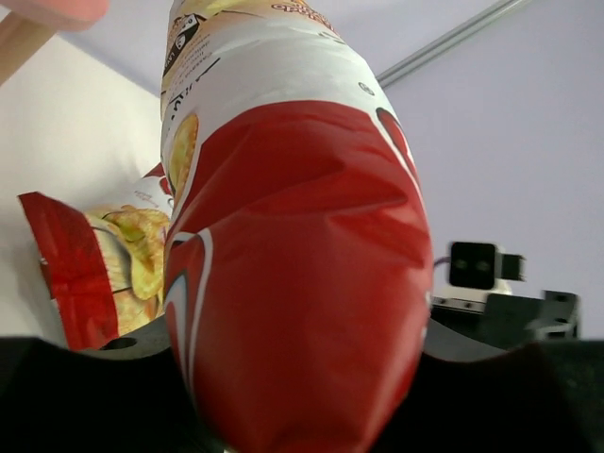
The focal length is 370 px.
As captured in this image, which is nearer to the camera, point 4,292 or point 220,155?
point 220,155

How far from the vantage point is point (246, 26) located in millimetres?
129

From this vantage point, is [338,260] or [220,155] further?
[220,155]

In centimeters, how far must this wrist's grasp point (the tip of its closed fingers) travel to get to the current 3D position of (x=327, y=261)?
8.9

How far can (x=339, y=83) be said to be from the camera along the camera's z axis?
0.101 metres

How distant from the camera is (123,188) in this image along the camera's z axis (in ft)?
1.665

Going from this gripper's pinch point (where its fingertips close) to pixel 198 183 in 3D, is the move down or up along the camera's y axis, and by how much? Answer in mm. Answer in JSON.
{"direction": "up", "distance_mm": 30}

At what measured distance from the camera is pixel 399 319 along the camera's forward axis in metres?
0.063

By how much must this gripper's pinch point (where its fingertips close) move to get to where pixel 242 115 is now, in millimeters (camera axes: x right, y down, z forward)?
(-13, -47, -59)

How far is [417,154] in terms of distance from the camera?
884 mm

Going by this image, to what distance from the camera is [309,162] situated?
7.4 centimetres

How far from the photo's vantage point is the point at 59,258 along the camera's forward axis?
0.319 meters

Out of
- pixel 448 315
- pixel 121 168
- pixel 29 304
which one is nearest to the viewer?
pixel 448 315

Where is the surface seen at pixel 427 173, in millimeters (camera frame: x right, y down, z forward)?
(294, -134, 867)

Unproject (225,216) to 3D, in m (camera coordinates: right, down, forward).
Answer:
(-0.015, -0.003, 0.072)

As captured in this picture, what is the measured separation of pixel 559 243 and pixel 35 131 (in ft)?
2.947

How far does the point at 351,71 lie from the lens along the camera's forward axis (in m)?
0.110

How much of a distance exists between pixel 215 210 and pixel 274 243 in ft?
0.058

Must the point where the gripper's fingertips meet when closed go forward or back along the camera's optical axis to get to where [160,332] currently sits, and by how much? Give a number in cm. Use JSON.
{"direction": "back", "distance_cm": 6.8}

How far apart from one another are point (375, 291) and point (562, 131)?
3.013 feet

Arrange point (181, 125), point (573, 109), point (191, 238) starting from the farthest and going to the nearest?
point (573, 109), point (181, 125), point (191, 238)

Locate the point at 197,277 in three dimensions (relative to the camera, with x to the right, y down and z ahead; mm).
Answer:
(-19, 9, 67)

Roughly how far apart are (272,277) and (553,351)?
39 millimetres

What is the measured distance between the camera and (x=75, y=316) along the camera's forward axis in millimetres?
326

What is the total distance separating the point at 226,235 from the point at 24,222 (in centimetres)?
39.1

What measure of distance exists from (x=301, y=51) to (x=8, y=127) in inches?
16.65

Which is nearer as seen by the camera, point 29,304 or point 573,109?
point 29,304
